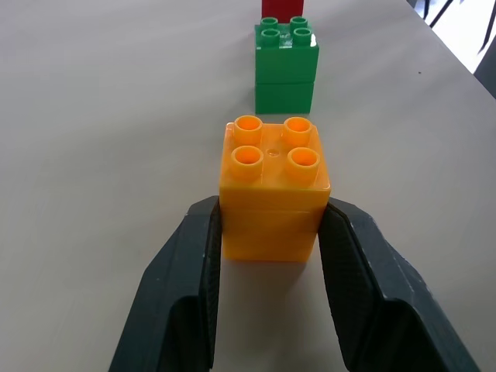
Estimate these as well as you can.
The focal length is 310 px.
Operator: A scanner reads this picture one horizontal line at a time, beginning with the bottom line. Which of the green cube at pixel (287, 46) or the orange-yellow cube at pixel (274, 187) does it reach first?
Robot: The orange-yellow cube
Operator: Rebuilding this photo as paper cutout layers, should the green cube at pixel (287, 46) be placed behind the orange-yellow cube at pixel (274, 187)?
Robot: Yes
